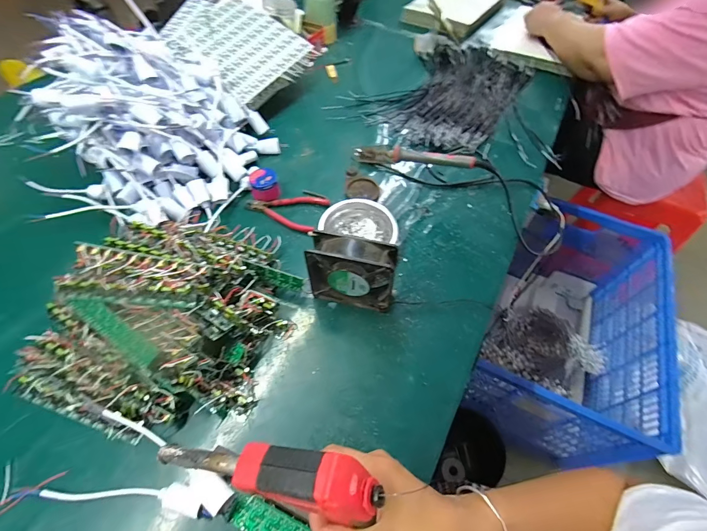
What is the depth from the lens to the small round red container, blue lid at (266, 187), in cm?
64.6
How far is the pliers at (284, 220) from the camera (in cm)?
64.4
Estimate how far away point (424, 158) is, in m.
0.571
